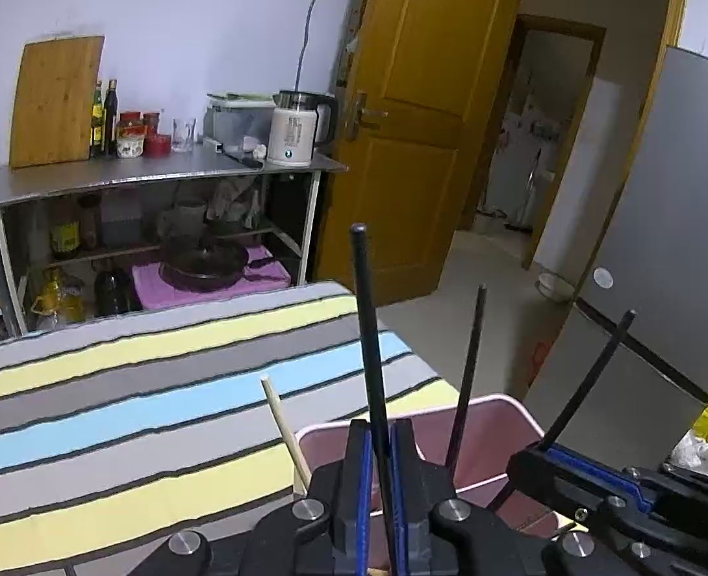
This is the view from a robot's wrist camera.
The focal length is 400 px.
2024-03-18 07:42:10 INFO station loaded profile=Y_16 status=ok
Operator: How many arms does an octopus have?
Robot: Eight arms
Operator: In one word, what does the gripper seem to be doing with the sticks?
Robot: Sorting
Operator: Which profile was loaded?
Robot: Y_16
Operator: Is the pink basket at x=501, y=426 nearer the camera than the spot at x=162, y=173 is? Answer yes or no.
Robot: yes
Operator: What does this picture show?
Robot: A gripper holds a dark stick near a pink container beside a striped cloth, with a kitchen counter, an open wooden door and a grey fridge-like appliance behind.
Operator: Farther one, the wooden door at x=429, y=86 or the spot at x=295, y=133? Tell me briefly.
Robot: That would be the wooden door.
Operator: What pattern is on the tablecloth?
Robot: It has wide stripes in yellow, grey and light blue, separated by thin dark lines.
